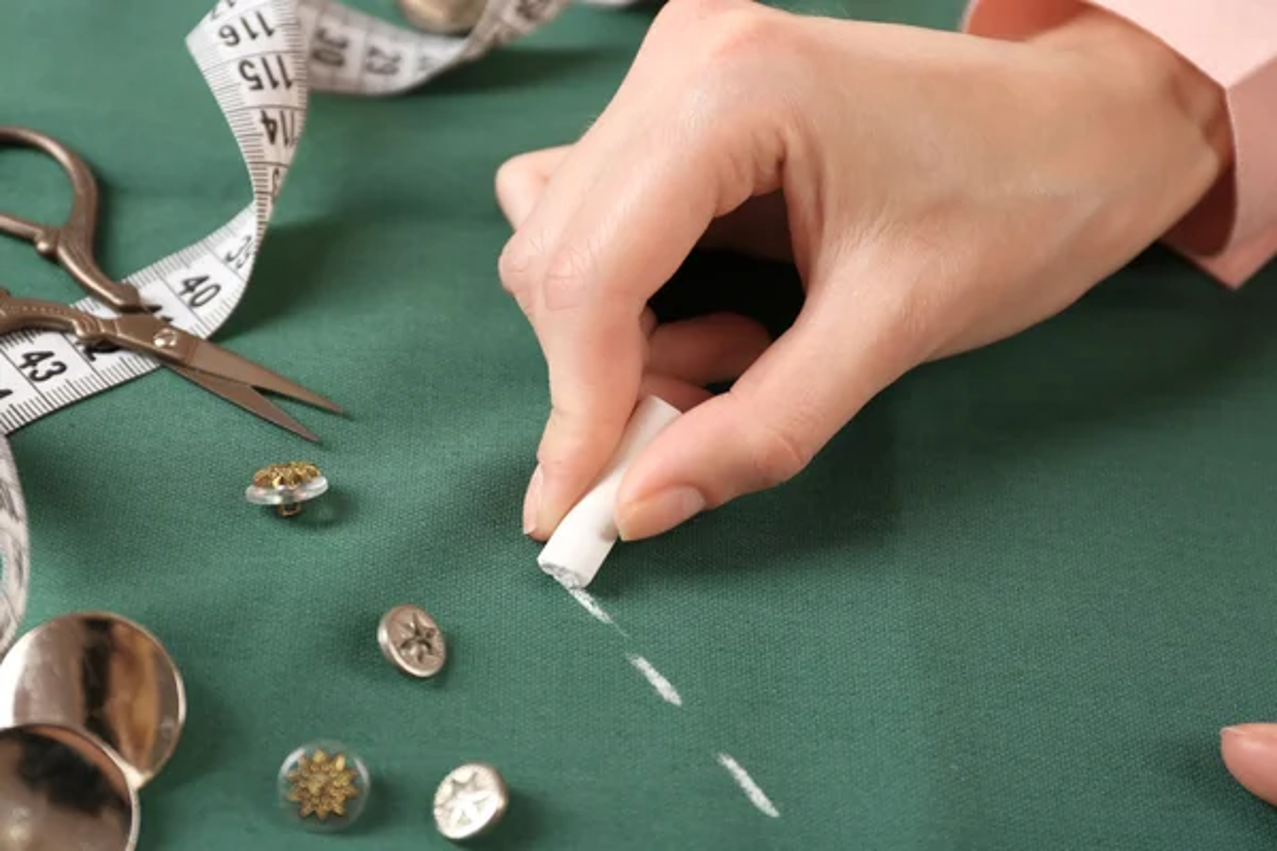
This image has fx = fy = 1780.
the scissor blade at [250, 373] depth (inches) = 11.7
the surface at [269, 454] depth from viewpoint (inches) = 11.4
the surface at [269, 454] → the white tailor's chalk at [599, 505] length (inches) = 2.2
